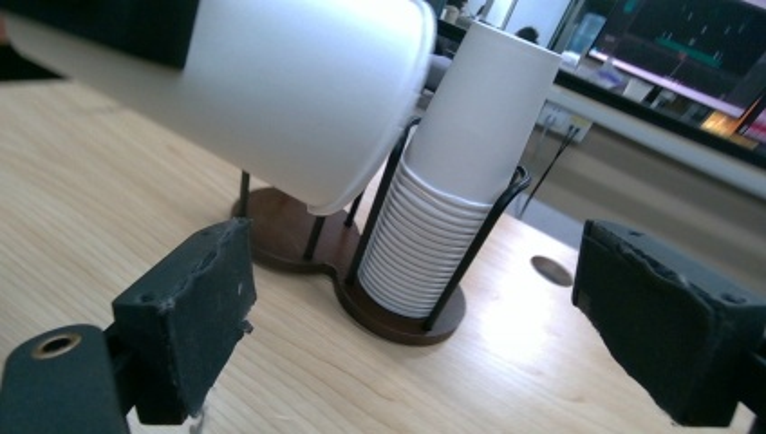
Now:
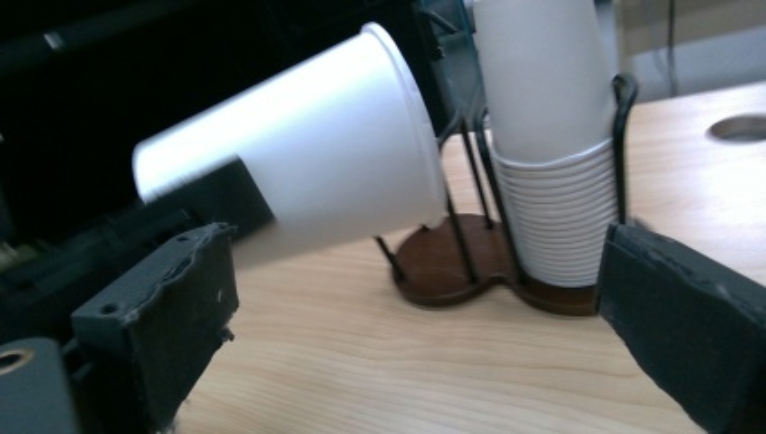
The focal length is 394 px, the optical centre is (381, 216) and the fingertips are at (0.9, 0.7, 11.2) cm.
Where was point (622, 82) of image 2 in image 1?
[521, 172]
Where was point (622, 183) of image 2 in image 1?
[476, 249]
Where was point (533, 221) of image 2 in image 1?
[394, 233]
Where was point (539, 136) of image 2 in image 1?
[445, 166]
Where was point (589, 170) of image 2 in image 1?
[463, 219]
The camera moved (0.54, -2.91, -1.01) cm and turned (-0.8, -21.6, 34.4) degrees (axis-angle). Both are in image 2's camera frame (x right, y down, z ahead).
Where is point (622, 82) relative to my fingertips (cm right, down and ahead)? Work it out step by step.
Same point in image 1: (521, 172)
Lens distortion: small
With the camera's turn undone = (521, 172) rotated by (0.8, 21.6, -34.4) degrees = (646, 19)
Parallax in y = 19 - 82 = -63 px
Pixels from centre = 19 - 216 = -197 px
Depth = (focal length * move down - pixels from centre * move ahead) / parallax = (394 * (-2.91) - (-197) * (-1.01)) / (-63) = (-1146.54 - 198.97) / (-63) = -1345.51 / (-63) = 21.4 cm
Right of the camera ≈ 13.2 cm
Down from the camera ≈ -7.4 cm
From the fingertips = (right, down, depth) - fingertips = (13.2, -7.4, 21.4) - (0.9, 0.7, 11.2) = (12.3, -8.1, 10.2) cm
Between the fingers? no
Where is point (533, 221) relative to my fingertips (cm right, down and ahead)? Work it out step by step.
Same point in image 1: (394, 233)
Lens distortion: small
With the camera's turn undone = (394, 233) rotated by (0.8, 21.6, -34.4) degrees = (549, 171)
Parallax in y = 171 - 221 = -50 px
Pixels from centre = 171 - 216 = -45 px
Depth = (focal length * move down - pixels from centre * move ahead) / parallax = (394 * (-2.91) - (-45) * (-1.01)) / (-50) = (-1146.54 - 45.45) / (-50) = -1191.99 / (-50) = 23.8 cm
Right of the camera = (x - centre x) * depth / focal length = (533 - 381) * 23.8 / 394 = 9.2 cm
Down from the camera = (y - centre y) * depth / focal length = (221 - 216) * 23.8 / 394 = 0.3 cm
From the fingertips = (right, down, depth) - fingertips = (9.2, 0.3, 23.8) - (0.9, 0.7, 11.2) = (8.3, -0.4, 12.6) cm
Between the fingers? no
